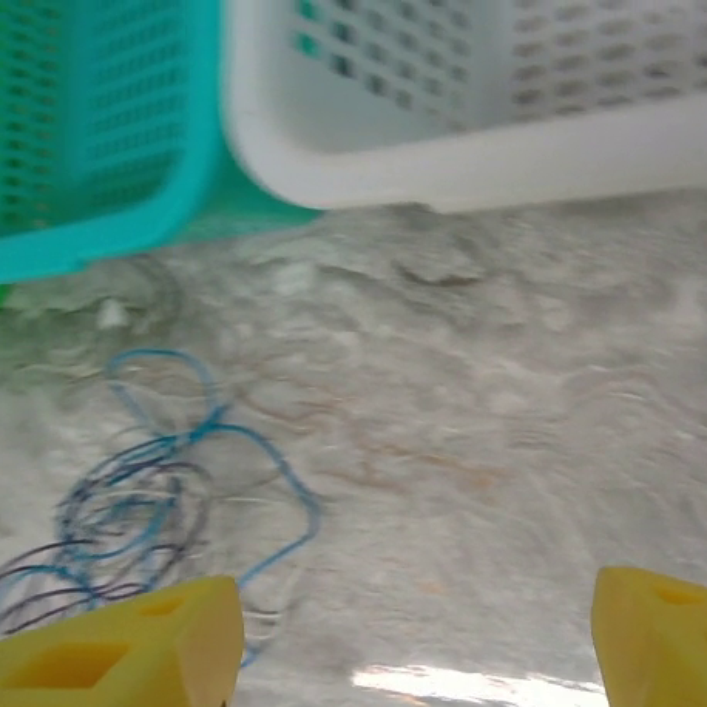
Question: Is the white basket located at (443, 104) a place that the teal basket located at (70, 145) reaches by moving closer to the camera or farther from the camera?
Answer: Closer

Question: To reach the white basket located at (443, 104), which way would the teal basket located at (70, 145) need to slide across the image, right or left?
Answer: Right

